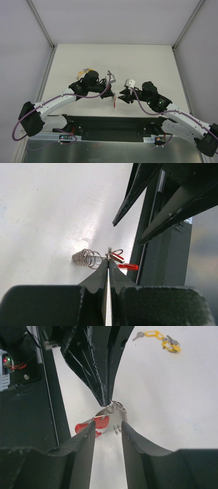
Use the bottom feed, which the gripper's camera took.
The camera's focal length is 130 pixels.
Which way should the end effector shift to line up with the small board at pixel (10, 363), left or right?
left
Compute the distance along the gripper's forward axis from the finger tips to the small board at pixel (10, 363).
29.2cm
